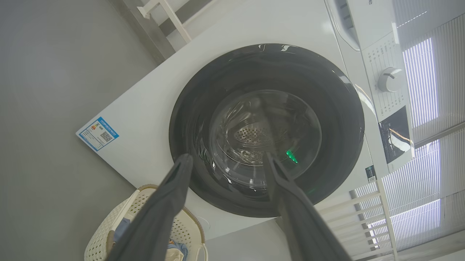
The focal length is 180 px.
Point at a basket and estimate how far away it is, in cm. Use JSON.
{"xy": [186, 235], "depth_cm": 56.2}
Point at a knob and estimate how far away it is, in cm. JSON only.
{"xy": [391, 81], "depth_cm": 38.0}
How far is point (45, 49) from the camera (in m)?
0.545
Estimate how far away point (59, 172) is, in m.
0.432
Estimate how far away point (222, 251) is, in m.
0.842
